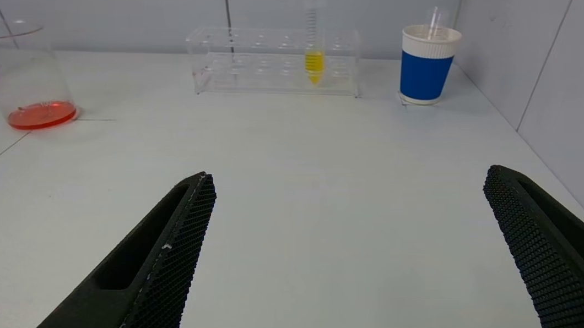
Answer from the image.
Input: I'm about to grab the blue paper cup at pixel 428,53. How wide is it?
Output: 6.3 cm
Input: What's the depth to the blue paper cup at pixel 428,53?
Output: 45.3 cm
